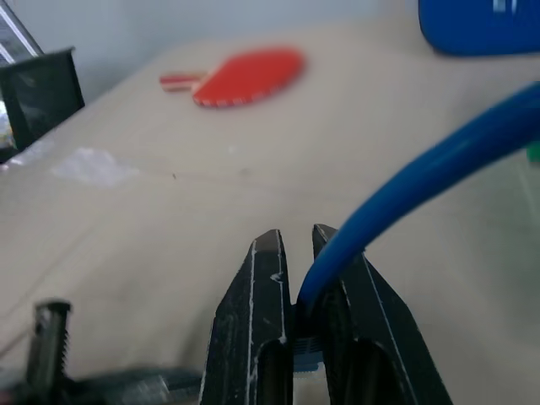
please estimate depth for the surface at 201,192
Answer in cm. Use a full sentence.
The camera is separated from the surface at 201,192 by 30.2 cm.
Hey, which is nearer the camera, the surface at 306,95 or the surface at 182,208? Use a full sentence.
Between the surface at 306,95 and the surface at 182,208, the lens is nearest to the surface at 182,208.
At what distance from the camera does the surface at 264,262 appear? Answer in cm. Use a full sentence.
The depth of the surface at 264,262 is 7.4 cm.
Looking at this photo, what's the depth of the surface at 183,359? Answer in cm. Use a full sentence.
From the lens, the surface at 183,359 is about 19.0 cm away.
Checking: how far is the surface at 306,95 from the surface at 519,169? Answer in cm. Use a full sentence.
Measured point to point, the surface at 306,95 and the surface at 519,169 are 22.4 cm apart.
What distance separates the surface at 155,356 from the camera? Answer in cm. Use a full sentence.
The z-distance from the camera to the surface at 155,356 is 19.7 cm.
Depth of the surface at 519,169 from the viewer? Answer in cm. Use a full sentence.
The surface at 519,169 appears at a camera distance of 21.0 cm.
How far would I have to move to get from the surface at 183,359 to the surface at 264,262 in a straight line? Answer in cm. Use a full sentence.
The real-world distance between the surface at 183,359 and the surface at 264,262 is approximately 14.7 cm.
